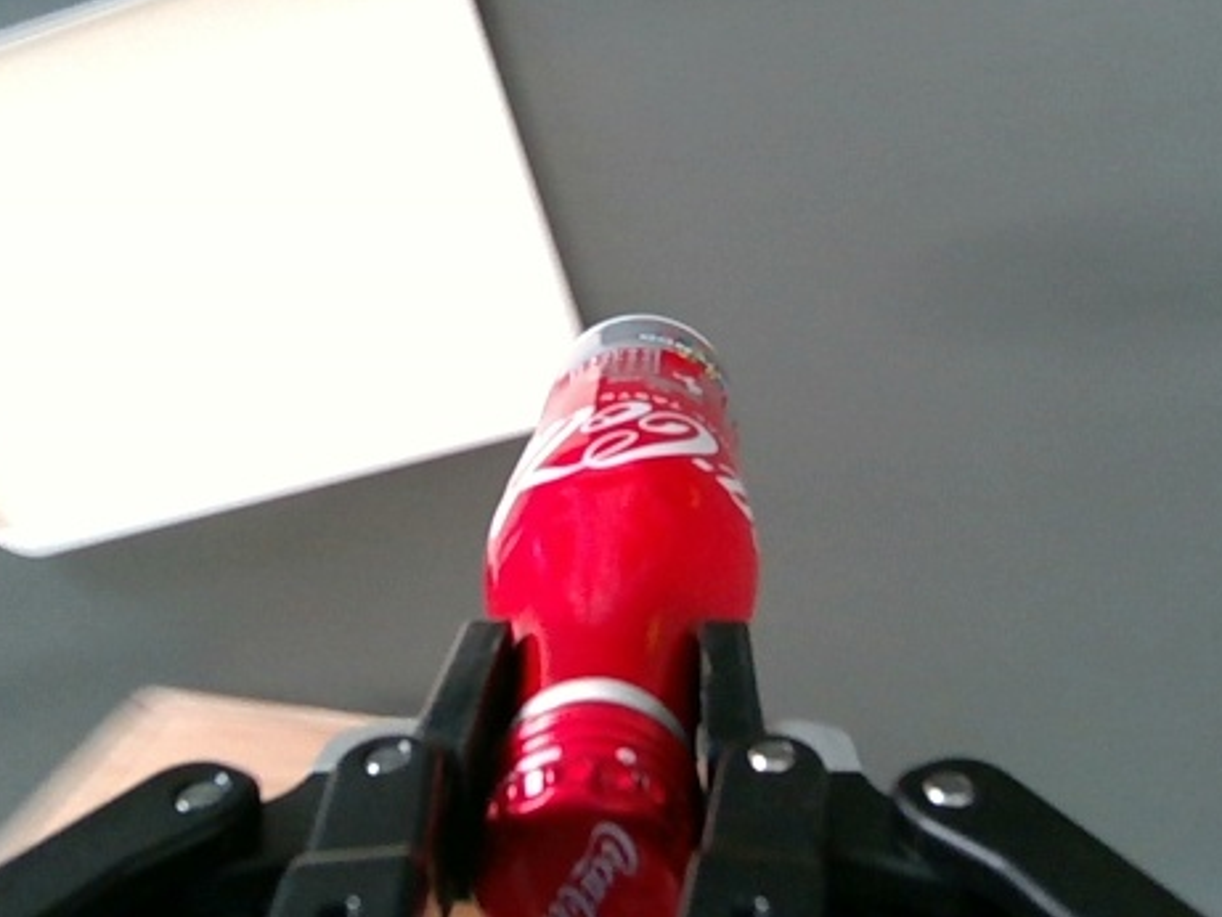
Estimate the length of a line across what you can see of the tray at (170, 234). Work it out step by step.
Actual size ≈ 27.1 cm
Opposite edges: (106, 0), (265, 498)
Size in the image = √((265 - 106)² + (498 - 0)²) = 523 px
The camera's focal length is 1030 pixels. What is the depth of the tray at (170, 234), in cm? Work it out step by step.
Depth = focal length · actual size / size in the image = 1030 · 27.1 / 523 = 53.4 cm
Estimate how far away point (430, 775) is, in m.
0.108
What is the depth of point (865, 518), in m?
0.557
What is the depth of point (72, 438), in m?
0.566
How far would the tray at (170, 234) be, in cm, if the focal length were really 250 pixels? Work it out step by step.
Depth = focal length · actual size / size in the image = 250 · 27.1 / 523 = 13.0 cm
